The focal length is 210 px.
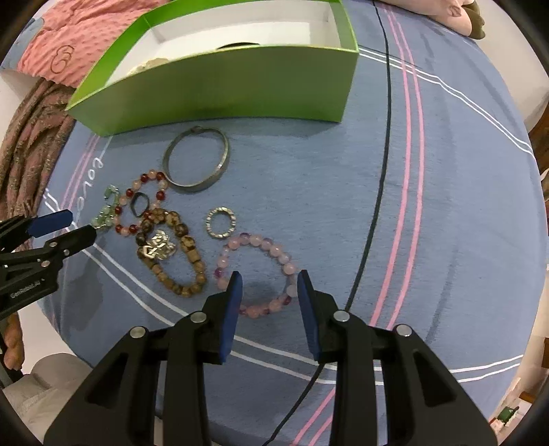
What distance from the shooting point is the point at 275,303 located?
0.426 feet

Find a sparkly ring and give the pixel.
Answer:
[221, 223]

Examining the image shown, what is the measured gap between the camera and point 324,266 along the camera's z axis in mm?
131

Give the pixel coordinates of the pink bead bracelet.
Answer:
(256, 274)

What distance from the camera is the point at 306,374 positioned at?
0.12 meters

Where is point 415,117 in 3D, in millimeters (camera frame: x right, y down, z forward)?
(133, -99, 142)

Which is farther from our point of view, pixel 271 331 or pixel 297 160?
pixel 297 160

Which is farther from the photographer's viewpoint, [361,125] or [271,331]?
[361,125]

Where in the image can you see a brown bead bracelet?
[172,250]

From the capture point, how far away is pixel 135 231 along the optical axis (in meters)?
0.15

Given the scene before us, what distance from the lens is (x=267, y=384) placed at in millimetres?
118

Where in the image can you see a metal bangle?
[197, 160]

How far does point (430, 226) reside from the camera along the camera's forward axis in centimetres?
12.5

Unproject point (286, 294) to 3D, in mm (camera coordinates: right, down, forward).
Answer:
(10, 45, 130)

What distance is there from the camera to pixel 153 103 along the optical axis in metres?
0.14

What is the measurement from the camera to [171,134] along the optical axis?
0.548ft

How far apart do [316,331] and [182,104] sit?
0.583 feet

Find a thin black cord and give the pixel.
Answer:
[384,171]

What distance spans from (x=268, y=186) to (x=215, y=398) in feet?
0.56

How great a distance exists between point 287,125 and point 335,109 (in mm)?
41

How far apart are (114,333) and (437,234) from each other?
0.29 metres
